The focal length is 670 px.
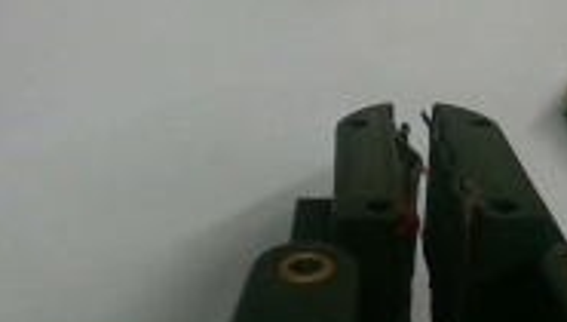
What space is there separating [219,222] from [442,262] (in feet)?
0.178

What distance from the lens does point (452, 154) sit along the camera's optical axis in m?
0.090

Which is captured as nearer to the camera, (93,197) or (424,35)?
(93,197)

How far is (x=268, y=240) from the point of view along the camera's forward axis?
128 millimetres

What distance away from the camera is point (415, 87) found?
5.93 inches

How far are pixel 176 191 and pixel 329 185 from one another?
30 millimetres

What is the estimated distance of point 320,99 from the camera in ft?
0.483

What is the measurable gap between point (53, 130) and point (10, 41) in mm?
28

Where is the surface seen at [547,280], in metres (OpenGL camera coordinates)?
(0.028, -0.013, -0.069)

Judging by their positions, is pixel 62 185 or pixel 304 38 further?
pixel 304 38

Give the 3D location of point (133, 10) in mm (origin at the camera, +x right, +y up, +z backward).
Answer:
(-35, 36, -162)

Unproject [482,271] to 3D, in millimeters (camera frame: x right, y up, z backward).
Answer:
(23, -13, -76)

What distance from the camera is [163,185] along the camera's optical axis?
13.5cm

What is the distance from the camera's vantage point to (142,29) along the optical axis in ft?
0.519

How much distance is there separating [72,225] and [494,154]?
0.264 feet

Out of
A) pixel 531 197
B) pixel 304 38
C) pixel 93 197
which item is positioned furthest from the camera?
pixel 304 38

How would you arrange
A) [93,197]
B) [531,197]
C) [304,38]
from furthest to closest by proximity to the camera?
1. [304,38]
2. [93,197]
3. [531,197]

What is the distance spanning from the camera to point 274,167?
0.137m

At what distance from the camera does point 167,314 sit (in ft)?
0.394

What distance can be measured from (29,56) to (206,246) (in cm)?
6.2

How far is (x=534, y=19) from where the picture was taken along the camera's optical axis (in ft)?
0.539

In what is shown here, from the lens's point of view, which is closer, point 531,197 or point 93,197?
point 531,197

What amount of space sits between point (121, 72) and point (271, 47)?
0.034 meters
